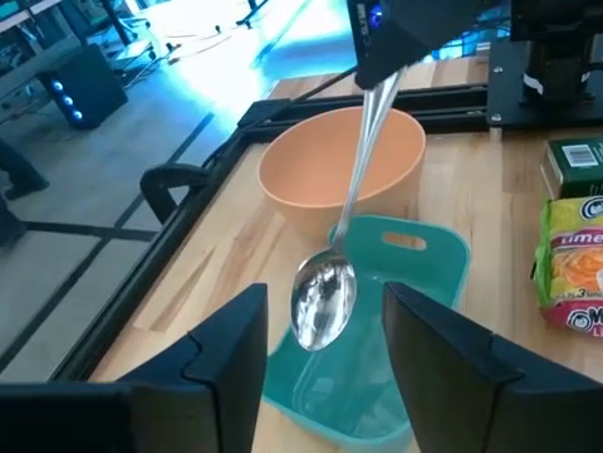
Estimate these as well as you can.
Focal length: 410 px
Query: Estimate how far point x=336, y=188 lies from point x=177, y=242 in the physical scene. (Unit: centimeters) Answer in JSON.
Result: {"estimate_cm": 18.3}
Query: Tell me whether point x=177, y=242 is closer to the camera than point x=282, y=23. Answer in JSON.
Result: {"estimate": true}
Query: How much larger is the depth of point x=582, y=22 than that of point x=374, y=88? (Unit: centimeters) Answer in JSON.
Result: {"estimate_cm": 12.2}
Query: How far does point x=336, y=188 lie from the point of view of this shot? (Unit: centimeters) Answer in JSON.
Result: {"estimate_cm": 43.9}
